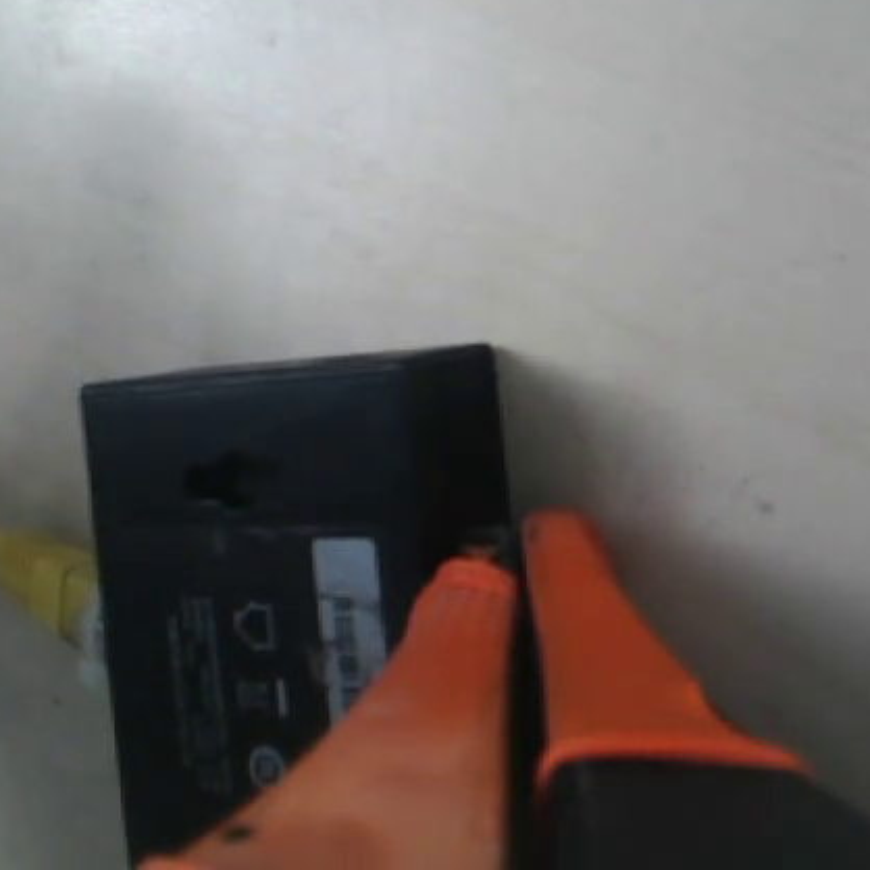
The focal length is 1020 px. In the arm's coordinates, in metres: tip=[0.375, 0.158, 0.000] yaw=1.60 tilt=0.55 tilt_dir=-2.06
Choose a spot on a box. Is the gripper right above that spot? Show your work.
Box: at (267, 560)
Spot straight below the gripper: (606, 555)
Offset right in the image ≈ -0.024 m
Offset up in the image ≈ 0.008 m
Image right, in the arm's axes = (cos(yaw), sin(yaw)) = (cos(1.60), sin(1.60)) = (-0.029, 1.000)
Image up, in the arm's axes = (-sin(yaw), cos(yaw)) = (-1.000, -0.029)
Move = offset right × image right + offset up × image up = -0.024 × (-0.029, 1.000) + 0.008 × (-1.000, -0.029) = (-0.007, -0.024) m
Target = tip + move = (0.375, 0.158) + (-0.007, -0.024) = (0.368, 0.134) m
Distance to move = √((-0.007)² + (-0.024)²) = 0.025 m
Lined up (within 0.02 m)? 0.025 ≥ 0.02, so no
